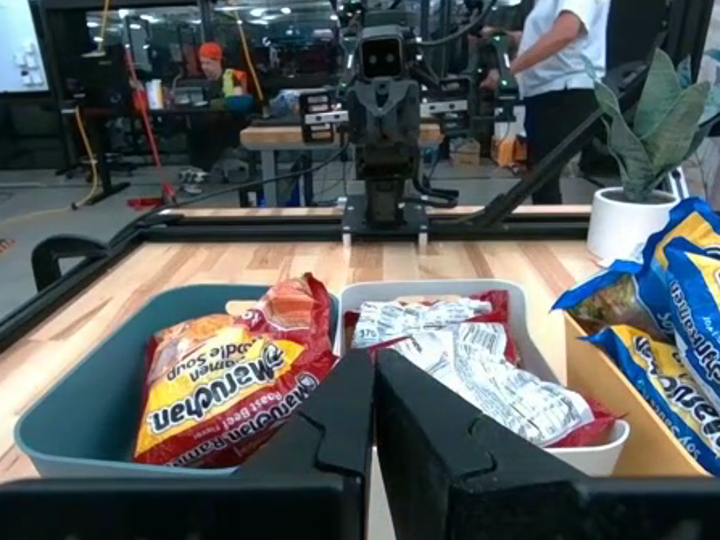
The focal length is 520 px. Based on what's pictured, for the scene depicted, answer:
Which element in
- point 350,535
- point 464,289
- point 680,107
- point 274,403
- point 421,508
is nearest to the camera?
point 350,535

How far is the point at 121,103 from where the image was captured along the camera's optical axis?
370.0 cm

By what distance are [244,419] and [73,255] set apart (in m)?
0.49

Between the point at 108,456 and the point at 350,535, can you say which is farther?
the point at 108,456

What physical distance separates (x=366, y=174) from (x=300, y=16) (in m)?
3.26

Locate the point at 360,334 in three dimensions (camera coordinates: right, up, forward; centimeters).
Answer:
(-0.1, -4.3, 35.2)

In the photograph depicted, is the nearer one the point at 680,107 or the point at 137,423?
the point at 137,423

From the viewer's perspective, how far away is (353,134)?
56.1 cm

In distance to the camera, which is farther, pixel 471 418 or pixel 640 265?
pixel 640 265

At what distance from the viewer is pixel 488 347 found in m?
0.32

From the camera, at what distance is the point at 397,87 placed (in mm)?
566

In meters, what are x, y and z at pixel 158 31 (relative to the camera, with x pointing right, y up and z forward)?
(-1.398, 1.652, 3.543)

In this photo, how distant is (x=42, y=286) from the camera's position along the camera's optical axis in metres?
0.65

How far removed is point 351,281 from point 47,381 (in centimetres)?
33.2

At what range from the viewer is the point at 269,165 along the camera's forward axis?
1910 millimetres

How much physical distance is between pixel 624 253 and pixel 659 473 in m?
0.45

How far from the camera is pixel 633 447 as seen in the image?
0.28 metres

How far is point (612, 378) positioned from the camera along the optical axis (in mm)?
292

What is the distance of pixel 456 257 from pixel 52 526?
0.67m

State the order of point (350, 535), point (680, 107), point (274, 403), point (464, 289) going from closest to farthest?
point (350, 535)
point (274, 403)
point (464, 289)
point (680, 107)

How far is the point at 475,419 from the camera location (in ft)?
0.24

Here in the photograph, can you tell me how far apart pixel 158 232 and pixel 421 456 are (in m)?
0.76

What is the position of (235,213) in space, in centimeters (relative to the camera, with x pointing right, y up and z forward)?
(-20.4, 9.2, 84.3)
